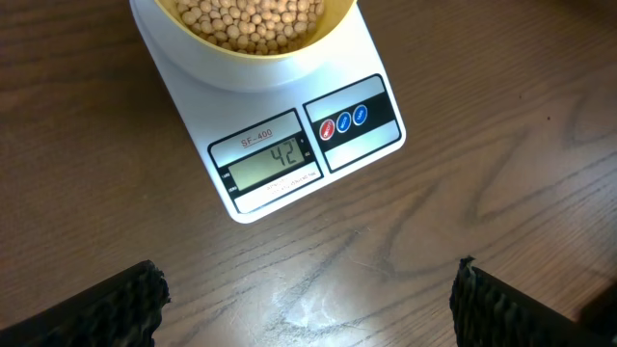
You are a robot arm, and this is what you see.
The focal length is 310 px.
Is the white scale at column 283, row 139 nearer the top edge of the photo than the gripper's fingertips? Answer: Yes.
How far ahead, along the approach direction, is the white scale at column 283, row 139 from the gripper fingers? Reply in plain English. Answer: Only counting the approach direction, the white scale is forward of the fingertip plane by 14.1cm.
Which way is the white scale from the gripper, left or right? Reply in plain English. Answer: To line up with the white scale, the gripper must shift left.
